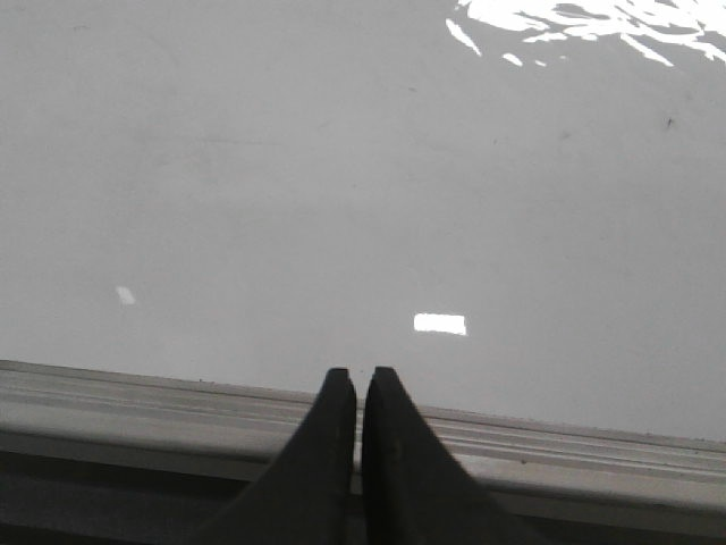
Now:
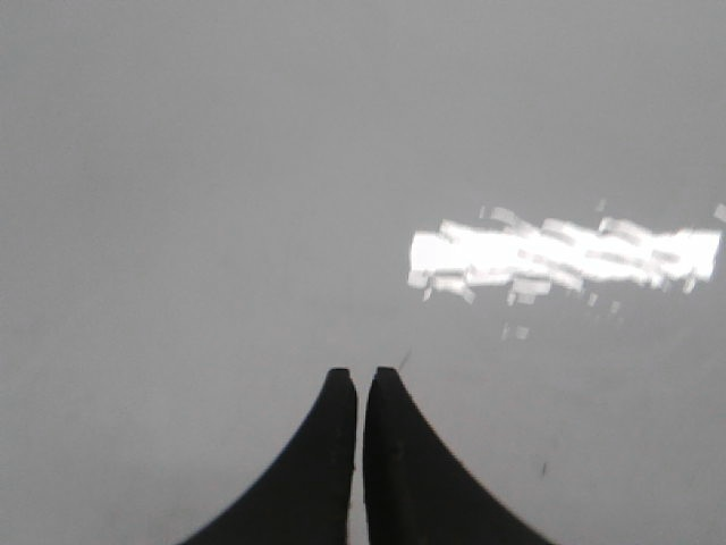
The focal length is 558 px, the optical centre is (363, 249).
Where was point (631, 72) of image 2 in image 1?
out of view
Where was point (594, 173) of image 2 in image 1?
out of view
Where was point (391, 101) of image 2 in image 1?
out of view
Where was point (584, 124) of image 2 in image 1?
out of view
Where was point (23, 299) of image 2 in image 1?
out of view
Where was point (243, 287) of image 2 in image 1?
out of view
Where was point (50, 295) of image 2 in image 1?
out of view
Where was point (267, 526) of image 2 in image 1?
on the gripper
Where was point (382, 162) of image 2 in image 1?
out of view
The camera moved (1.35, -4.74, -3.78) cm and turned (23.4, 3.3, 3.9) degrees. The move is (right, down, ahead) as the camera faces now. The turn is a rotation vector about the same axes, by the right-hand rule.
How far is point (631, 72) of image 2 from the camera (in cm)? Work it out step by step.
In image 1: out of view, so can't triangulate
Depth ≈ 27.8 cm
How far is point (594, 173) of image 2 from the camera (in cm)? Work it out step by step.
In image 1: out of view, so can't triangulate
Depth ≈ 25.1 cm
